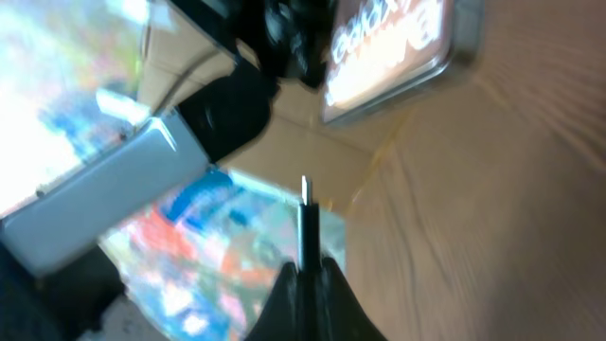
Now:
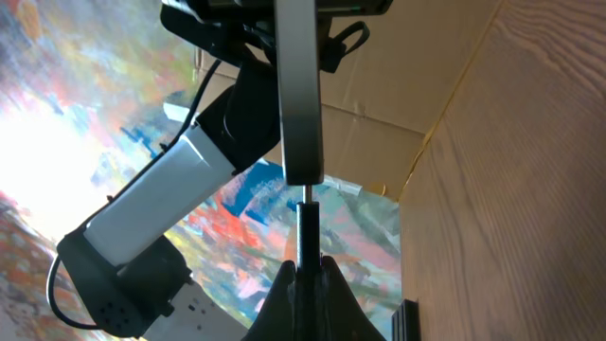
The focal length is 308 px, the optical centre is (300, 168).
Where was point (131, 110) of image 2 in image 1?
[54, 95]
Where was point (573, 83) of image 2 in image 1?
[521, 120]
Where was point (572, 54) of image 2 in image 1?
[520, 94]
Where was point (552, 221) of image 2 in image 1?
[505, 245]
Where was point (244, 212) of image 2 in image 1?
[181, 222]
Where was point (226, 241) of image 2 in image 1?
[157, 251]
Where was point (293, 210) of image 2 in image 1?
[235, 221]
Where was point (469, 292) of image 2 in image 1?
[420, 312]
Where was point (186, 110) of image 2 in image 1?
[127, 103]
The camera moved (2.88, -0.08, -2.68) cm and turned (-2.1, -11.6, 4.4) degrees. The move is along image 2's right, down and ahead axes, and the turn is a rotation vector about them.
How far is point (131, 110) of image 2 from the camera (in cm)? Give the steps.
Match in image 1: (54, 95)
Lens distortion: small
Without the rotation = (54, 95) rotated by (2.1, 11.6, -4.4) degrees = (137, 108)
Parallax in x = 137 - 131 = 6 px, too small to triangulate
Depth by eye ~ 91.3 cm
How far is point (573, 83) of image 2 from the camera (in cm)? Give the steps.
Match in image 1: (521, 120)
Lens distortion: small
Without the rotation = (521, 120) rotated by (2.1, 11.6, -4.4) degrees = (630, 75)
Parallax in x = 630 - 573 = 57 px
Pixels from centre = 630 - 300 = 330 px
Depth = (focal length * move right - pixels from centre * move ahead) / parallax = (308 * 2.88 - 330 * (-2.68)) / 57 = (887.04 - (-884.4)) / 57 = 1771.44 / 57 = 31.1 cm
